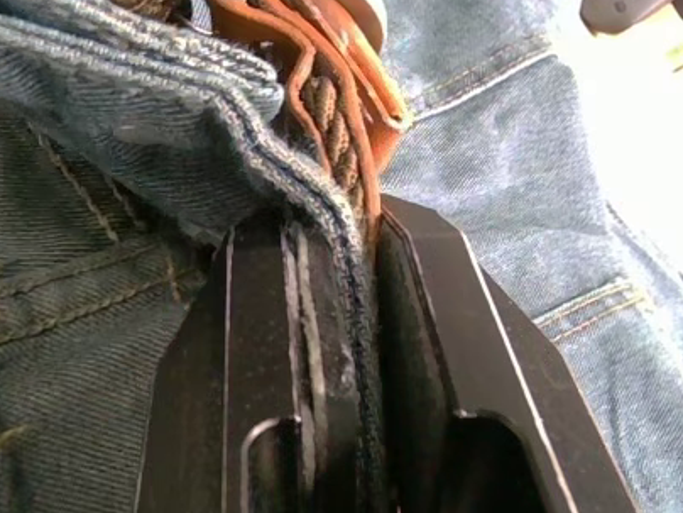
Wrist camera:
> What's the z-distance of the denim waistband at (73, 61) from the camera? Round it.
~0.06 m
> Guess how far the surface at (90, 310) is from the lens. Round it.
~0.10 m
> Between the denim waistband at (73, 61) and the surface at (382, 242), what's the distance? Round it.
~0.04 m
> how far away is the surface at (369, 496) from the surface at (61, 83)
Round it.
~0.05 m
